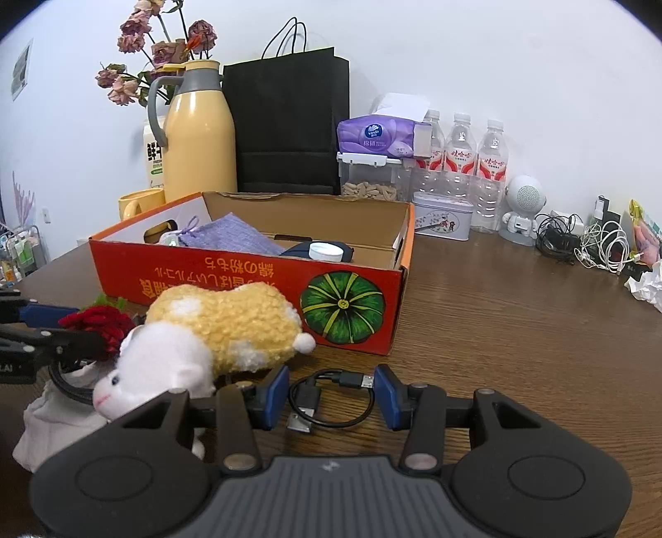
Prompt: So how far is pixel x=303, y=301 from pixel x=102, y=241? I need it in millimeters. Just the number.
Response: 253

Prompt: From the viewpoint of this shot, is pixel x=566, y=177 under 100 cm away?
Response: Yes.

